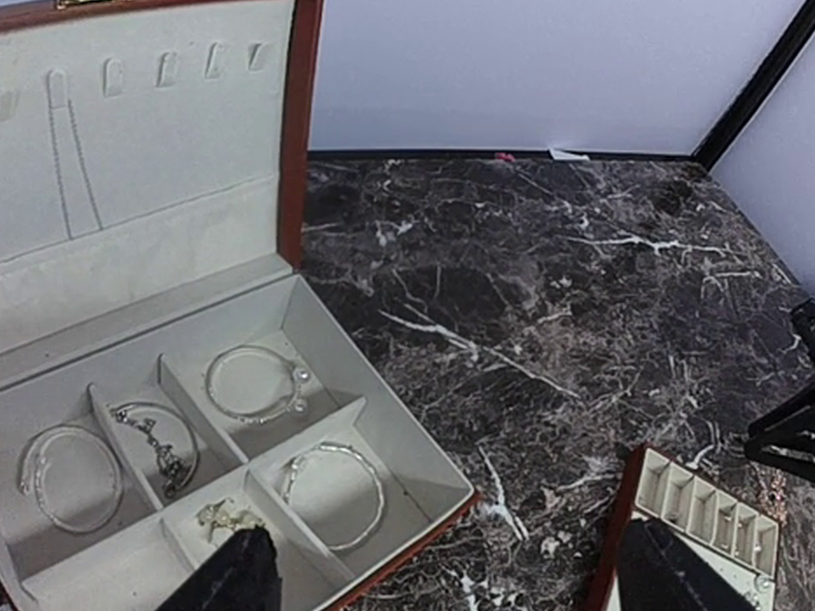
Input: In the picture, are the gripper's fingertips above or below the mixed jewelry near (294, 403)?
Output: The gripper's fingertips appear below the mixed jewelry near (294, 403) in the picture.
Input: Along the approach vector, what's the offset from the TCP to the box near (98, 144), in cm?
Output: Close to 17.3 cm.
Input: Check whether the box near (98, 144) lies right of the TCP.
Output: No.
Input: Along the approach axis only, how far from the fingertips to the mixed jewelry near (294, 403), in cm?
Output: 21.6 cm forward.
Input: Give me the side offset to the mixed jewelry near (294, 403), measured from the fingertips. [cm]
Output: For the mixed jewelry near (294, 403): 9.0 cm left.
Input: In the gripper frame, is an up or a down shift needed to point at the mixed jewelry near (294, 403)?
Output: Go down.
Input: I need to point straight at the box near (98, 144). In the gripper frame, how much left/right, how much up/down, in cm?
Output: Go 15.6 cm left and 2.9 cm up.
